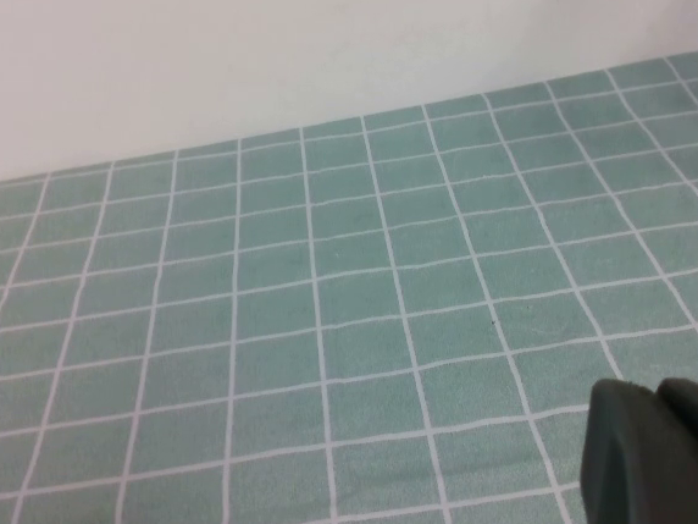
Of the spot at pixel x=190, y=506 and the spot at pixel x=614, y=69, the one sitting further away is the spot at pixel x=614, y=69.
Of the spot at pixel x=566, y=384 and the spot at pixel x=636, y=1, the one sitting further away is the spot at pixel x=636, y=1.
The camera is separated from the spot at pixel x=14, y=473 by 15.3 in.
